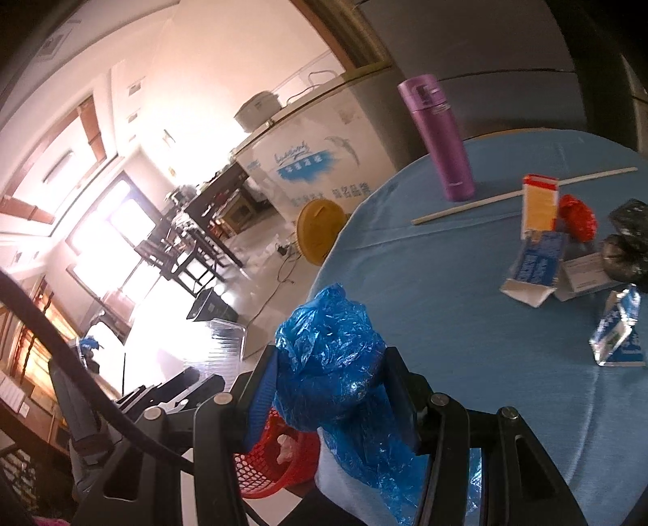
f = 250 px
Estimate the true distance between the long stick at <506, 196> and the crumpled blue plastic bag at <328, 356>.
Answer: Approximately 16.6 inches.
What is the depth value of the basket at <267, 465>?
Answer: Approximately 15.2 inches.
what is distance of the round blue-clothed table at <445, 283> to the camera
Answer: Approximately 12.0 inches.
